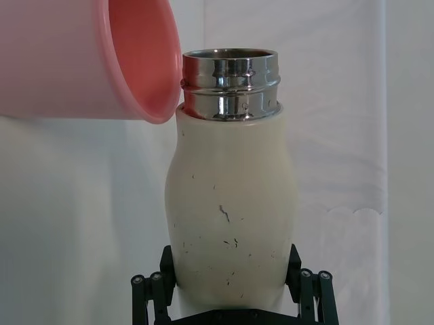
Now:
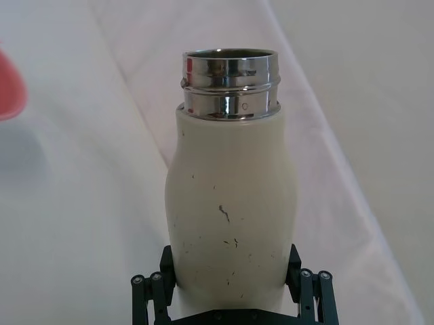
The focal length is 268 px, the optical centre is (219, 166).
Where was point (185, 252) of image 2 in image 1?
on the gripper
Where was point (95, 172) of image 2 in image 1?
[157, 166]
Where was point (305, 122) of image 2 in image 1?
[368, 197]
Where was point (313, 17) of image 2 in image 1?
[420, 97]
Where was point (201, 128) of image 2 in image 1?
moved
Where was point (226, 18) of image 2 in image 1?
[338, 60]
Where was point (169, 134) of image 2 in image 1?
hidden
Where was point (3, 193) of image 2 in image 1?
[82, 171]
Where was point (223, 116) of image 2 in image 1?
moved
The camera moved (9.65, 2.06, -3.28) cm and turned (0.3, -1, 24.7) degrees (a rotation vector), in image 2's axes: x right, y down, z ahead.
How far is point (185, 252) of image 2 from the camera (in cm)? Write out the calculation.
Match in image 1: it moves with the camera, so can't triangulate
Depth ≈ 13.0 cm
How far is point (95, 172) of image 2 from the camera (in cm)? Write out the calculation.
Match in image 1: (157, 166)
Lens distortion: small
Without the rotation = (157, 166) rotated by (-0.3, 1, -24.7) degrees = (168, 192)
Disparity in x = 168 − 95 = 73 px
Pixels from centre = 168 − 219 = -51 px
Depth = (focal length × move right − pixels from centre × move ahead) / disparity = (268 × 9.65 − (-51) × (-3.28)) / 73 = (2586.2 − 167.28) / 73 = 2418.92 / 73 = 33.1 cm
